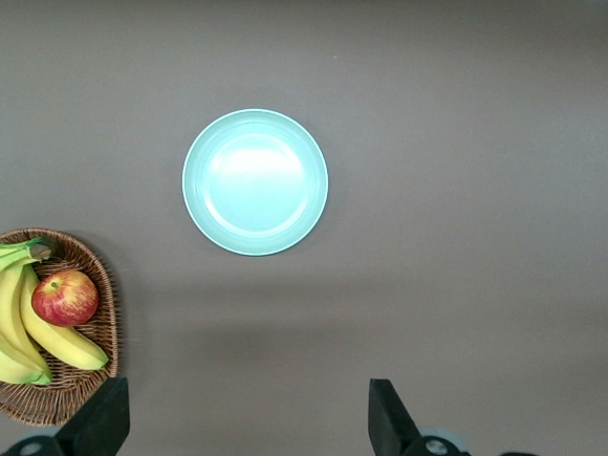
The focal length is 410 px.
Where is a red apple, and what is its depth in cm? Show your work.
Pixel: (65, 298)
Edges: (45, 277), (87, 320)
Apparent span = √((87 - 45)² + (320 - 277)²) = 60 px
Physical span ≈ 7.7 cm
Distance from the camera = focal length × physical span / apparent span = 410 × 7.7 / 60 = 52.6 cm
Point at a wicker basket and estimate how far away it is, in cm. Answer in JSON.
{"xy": [63, 392], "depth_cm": 58.6}
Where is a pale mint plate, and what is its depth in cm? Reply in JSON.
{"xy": [255, 181], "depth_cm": 57.1}
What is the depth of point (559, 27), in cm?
56.7
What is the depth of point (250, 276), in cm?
58.9
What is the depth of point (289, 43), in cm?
56.5
